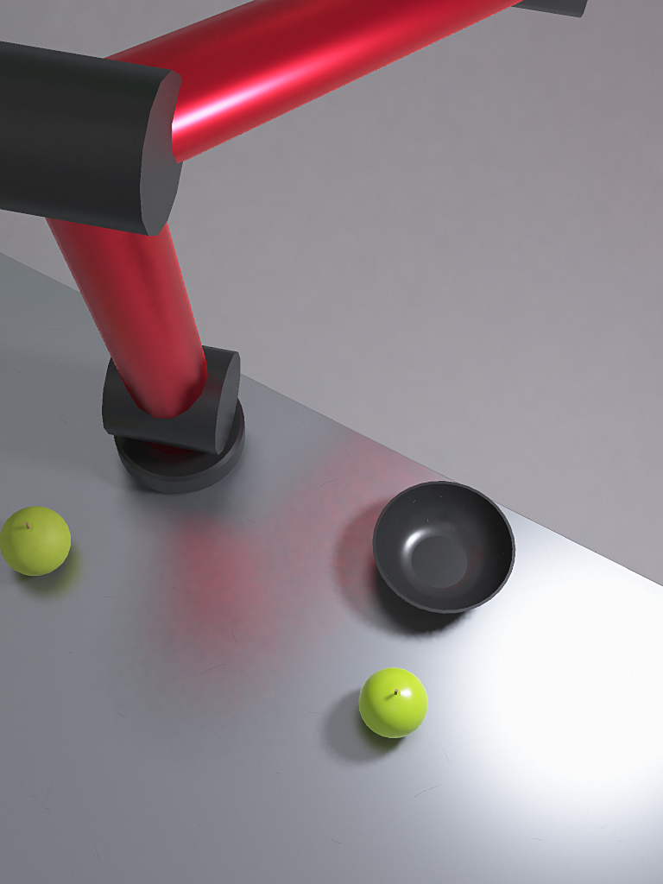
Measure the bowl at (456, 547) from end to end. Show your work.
Real size ≈ 13.7 cm
Edge pixels: (373, 547), (514, 547)
Size in the image = 514 - 373 = 141 px
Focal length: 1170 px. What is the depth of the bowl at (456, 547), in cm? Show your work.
Depth = focal length * real size / size in the image = 1170 * 13.7 / 141 = 113.7 cm
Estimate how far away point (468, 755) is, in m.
1.074
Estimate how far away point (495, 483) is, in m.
2.022
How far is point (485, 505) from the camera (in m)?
1.153
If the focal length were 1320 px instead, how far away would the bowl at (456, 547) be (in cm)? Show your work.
Depth = focal length * real size / size in the image = 1320 * 13.7 / 141 = 128.3 cm
